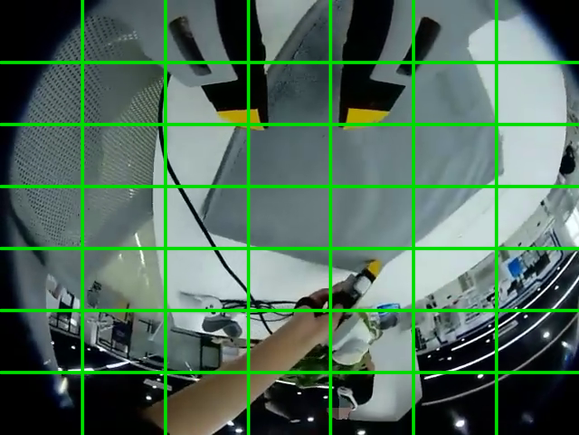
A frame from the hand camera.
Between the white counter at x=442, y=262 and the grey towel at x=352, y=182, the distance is 505 mm.
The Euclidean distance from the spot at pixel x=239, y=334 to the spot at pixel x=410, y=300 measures 846 mm.
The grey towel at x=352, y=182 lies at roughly 210 mm from the camera.
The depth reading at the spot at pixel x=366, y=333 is 253 mm.
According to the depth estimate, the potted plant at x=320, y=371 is 458 mm from the camera.
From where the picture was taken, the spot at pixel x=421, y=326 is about 2158 mm away.
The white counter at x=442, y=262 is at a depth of 459 mm.
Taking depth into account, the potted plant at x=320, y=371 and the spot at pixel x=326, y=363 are 31 mm apart.
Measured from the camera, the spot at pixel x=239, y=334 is 641 mm away.
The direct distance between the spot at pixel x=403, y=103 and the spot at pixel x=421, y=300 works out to 2814 mm.
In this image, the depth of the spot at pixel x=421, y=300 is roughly 2032 mm.
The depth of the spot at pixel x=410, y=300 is 807 mm.
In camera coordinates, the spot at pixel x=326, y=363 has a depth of 471 mm.
